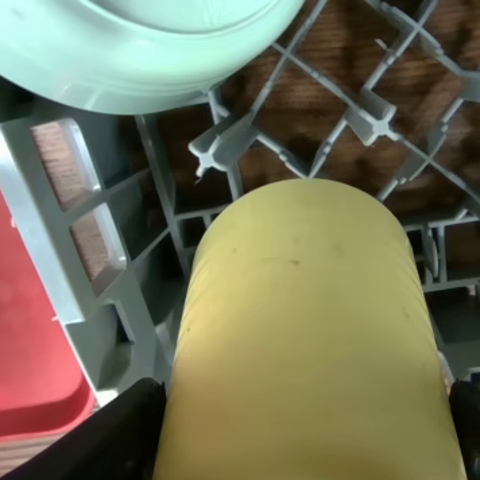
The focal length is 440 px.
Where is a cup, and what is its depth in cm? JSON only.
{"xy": [304, 297], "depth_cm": 8.6}
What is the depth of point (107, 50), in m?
0.099
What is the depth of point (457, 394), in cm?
8.9
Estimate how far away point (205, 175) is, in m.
0.221
